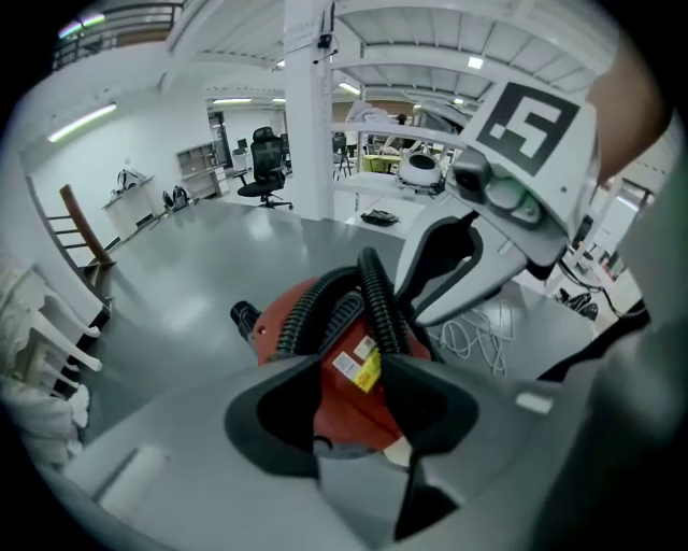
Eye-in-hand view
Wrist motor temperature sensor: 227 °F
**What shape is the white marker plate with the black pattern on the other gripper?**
It is roughly square.

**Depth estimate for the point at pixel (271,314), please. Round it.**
About 0.2 m.

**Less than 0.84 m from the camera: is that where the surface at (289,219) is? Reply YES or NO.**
NO.

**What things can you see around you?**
I can see a red object with black ribbed tubing, a grey table, an office chair, a white pillar, some white cable and another gripper.

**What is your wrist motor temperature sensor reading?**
It reads 227 °F.

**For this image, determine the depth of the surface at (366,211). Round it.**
About 1.7 m.

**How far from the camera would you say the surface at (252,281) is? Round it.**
About 0.9 m.

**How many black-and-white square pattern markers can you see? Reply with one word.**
One

